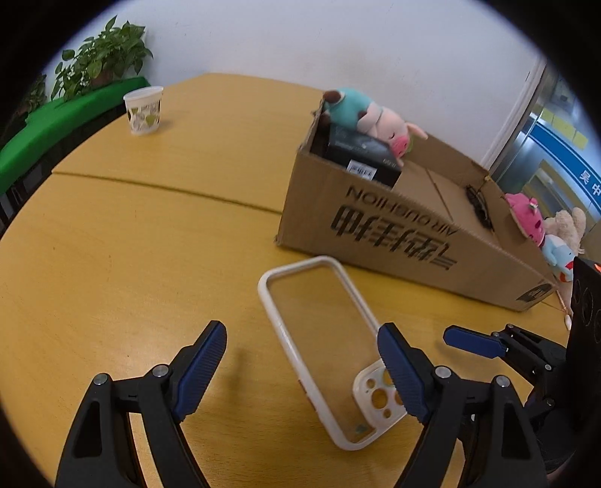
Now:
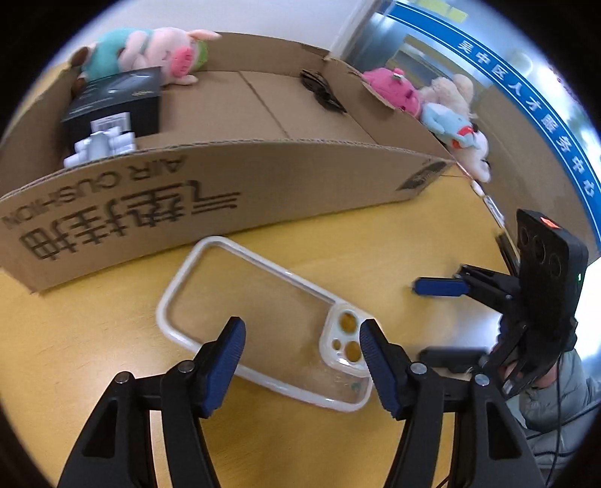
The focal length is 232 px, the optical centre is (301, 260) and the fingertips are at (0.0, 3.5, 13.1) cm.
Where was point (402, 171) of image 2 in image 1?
[523, 286]
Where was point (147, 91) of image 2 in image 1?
[391, 163]
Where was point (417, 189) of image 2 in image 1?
[528, 304]
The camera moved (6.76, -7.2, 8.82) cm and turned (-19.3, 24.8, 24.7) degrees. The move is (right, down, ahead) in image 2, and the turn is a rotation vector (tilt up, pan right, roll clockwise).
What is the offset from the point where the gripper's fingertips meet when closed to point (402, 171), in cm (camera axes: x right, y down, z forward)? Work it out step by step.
In image 1: (523, 286)
Lens distortion: too large to triangulate
Depth by eye: about 18.3 cm
Right of the camera: about 9.0 cm
Down from the camera: about -8.0 cm
Offset = (right, down, depth) - fingertips = (9.0, -8.0, 18.3) - (0.0, 3.5, 13.1) = (9.0, -11.5, 5.2) cm
Would closing now pinch that exact spot? no
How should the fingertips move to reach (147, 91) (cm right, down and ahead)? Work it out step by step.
In image 1: (391, 163)
Lens distortion: too large to triangulate
Depth by eye: about 12.9 cm
Right of the camera: about -13.8 cm
Down from the camera: about -15.1 cm
Offset = (right, down, depth) - fingertips = (-13.8, -15.1, 12.9) - (0.0, 3.5, 13.1) = (-13.8, -18.6, -0.2) cm
Would closing now pinch that exact spot? no
